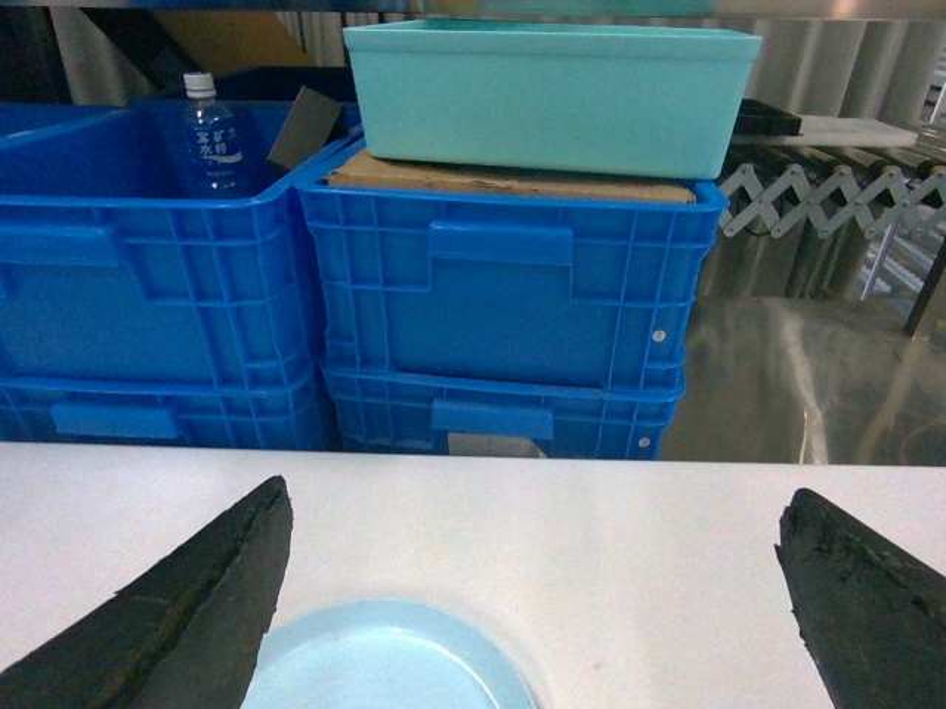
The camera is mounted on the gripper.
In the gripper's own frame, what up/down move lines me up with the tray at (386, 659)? Down: 24.1 centimeters.
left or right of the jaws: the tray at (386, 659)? left
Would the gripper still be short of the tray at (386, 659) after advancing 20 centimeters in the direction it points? No.
